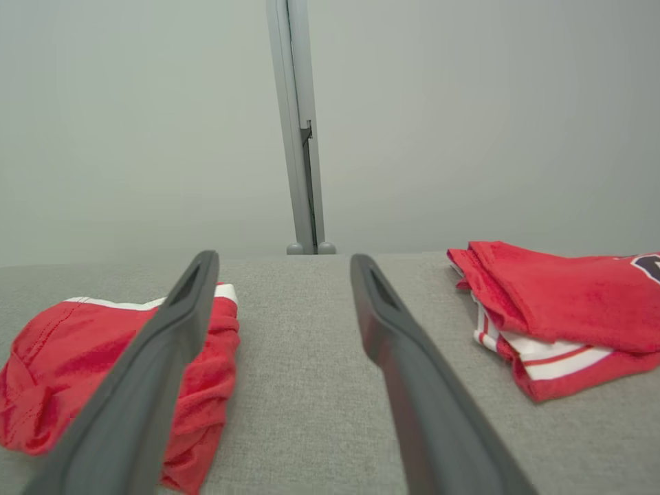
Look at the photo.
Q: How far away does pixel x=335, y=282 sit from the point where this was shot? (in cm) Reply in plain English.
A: Depth: 38.2 centimetres.
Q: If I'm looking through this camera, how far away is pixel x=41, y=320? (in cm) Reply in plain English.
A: The depth is 22.6 centimetres.
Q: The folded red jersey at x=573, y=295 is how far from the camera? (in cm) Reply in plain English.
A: Approximately 28.7 centimetres.
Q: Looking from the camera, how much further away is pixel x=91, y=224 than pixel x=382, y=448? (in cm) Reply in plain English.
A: Something like 56.9 centimetres.
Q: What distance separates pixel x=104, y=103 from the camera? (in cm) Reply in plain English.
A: Around 64.4 centimetres.
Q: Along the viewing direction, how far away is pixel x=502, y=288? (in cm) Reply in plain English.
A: About 30.8 centimetres from the camera.
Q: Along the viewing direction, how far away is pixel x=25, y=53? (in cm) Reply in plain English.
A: Roughly 60.4 centimetres from the viewpoint.
